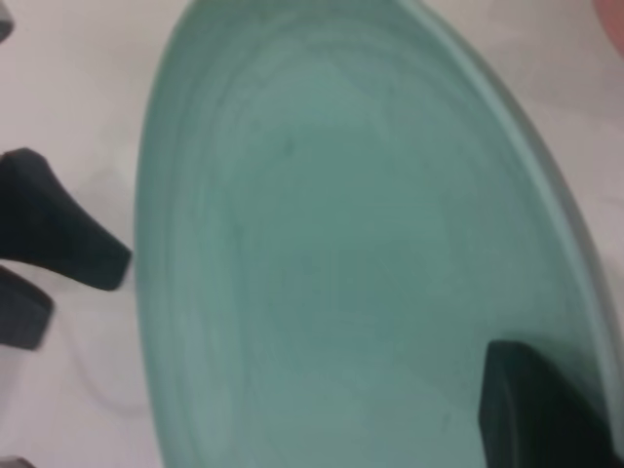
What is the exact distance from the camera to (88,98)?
0.524m

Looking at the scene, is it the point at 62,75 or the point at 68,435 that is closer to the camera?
the point at 68,435

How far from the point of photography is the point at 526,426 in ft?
0.303

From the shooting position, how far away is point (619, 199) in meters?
0.285

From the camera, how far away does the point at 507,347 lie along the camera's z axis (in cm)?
12.2

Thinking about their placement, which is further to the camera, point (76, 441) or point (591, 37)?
point (76, 441)

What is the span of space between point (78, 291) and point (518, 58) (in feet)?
1.165

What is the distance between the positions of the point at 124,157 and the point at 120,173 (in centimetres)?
1.3

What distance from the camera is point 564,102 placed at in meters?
0.312

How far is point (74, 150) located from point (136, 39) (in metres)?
0.109

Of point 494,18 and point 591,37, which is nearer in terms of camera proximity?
point 591,37

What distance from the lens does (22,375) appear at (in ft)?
1.549

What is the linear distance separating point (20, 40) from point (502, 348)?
637 millimetres

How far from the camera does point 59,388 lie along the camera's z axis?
17.58 inches

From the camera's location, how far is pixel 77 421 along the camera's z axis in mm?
427

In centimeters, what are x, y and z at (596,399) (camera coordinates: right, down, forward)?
(5.5, 3.1, 11.4)

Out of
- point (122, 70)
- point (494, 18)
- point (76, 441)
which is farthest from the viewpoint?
point (122, 70)

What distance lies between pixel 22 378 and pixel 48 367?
3.0cm

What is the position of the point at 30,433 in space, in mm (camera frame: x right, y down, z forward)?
(-207, 146, 449)

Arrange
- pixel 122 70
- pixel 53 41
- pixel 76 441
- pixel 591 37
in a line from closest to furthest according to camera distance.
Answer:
pixel 591 37 < pixel 76 441 < pixel 122 70 < pixel 53 41

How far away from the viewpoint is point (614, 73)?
0.993ft

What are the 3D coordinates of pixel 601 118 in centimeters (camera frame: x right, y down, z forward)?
(14.7, -6.0, 30.0)

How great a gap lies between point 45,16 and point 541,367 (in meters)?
0.631
